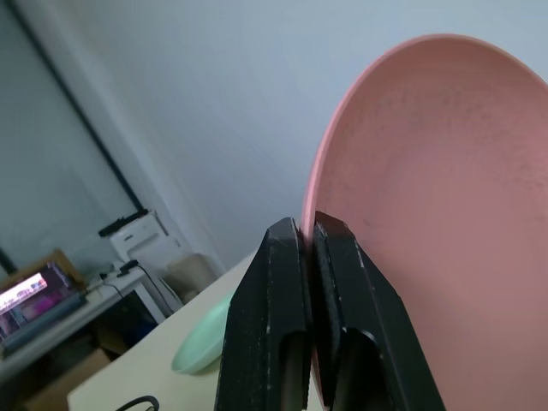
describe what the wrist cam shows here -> A black gripper holds a pink plate by its rim above a pale table with a light green dish on it, with a cluttered desk in the background at left.
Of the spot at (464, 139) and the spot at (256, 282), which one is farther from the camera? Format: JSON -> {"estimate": "spot at (464, 139)"}
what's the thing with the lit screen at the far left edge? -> looks like an open laptop
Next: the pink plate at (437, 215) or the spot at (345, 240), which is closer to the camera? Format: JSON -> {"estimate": "spot at (345, 240)"}
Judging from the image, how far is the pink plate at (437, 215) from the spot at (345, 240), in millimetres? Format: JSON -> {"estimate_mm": 82}
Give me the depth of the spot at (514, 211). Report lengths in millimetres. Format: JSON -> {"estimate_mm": 161}
